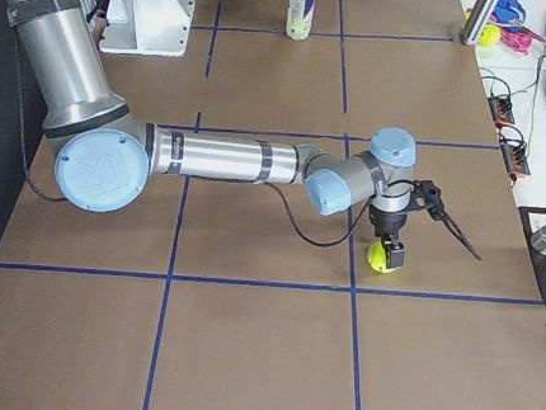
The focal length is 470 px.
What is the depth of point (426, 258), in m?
1.053
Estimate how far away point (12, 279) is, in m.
1.020
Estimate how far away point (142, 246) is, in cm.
106.3
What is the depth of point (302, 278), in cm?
102.2
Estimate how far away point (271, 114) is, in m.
1.286
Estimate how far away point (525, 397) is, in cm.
89.0
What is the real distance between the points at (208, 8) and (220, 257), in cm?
86.4
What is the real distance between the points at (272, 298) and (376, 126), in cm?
54.0
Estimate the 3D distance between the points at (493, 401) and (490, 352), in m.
0.090
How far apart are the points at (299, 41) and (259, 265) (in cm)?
72.9
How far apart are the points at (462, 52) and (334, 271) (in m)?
0.815
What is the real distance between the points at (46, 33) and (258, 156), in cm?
40.7
